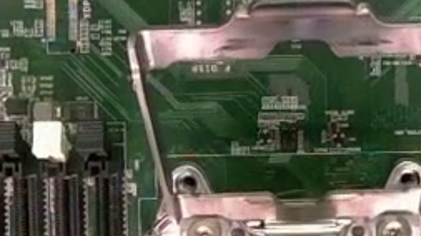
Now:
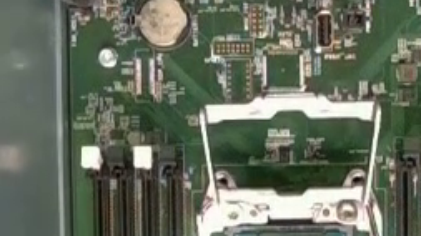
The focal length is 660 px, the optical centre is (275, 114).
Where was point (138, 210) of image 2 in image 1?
[51, 230]
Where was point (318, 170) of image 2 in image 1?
[344, 163]
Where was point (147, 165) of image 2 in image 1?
[56, 153]
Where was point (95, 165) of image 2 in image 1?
out of view
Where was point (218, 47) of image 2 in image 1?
out of view
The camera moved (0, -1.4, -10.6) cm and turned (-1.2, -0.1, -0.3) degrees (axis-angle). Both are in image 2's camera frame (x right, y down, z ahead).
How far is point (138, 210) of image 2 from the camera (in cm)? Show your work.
Match in image 1: (51, 230)
Lens distortion: small
Without the rotation = (51, 230) rotated by (1.2, 0.1, 0.3) degrees = (52, 215)
Parallax in x = 52 - 138 = -86 px
Pixels from centre = 52 - 275 = -223 px
Depth = (focal length * move right - pixels from centre * move ahead) / parallax = (660 * 0 - (-223) * (-10.6)) / (-86) = (0 - 2363.8) / (-86) = -2363.8 / (-86) = 27.5 cm
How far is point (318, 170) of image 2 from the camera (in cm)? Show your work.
Match in image 1: (344, 163)
Lens distortion: small
Without the rotation = (344, 163) rotated by (1.2, 0.1, 0.3) degrees = (345, 149)
Parallax in x = 345 - 318 = 27 px
Pixels from centre = 345 - 275 = 70 px
Depth = (focal length * move right - pixels from centre * move ahead) / parallax = (660 * 0 - 70 * (-10.6)) / 27 = (0 - (-742)) / 27 = 742 / 27 = 27.5 cm
